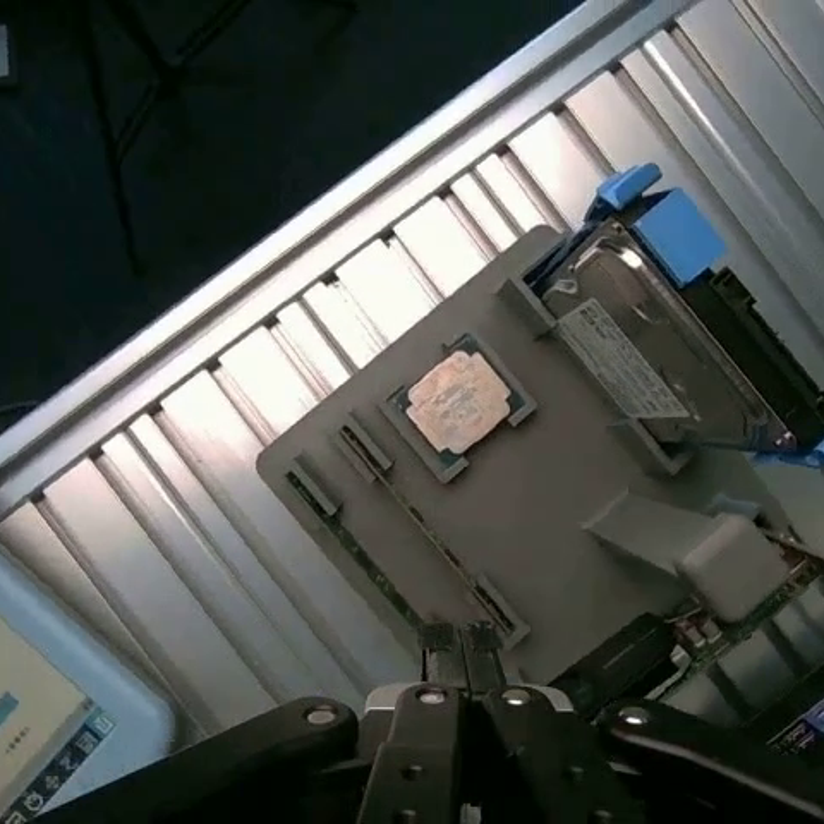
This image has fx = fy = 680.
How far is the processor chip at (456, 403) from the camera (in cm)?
35.4
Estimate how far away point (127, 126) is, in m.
1.185
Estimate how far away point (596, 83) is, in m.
0.377
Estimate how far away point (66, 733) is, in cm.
33.3
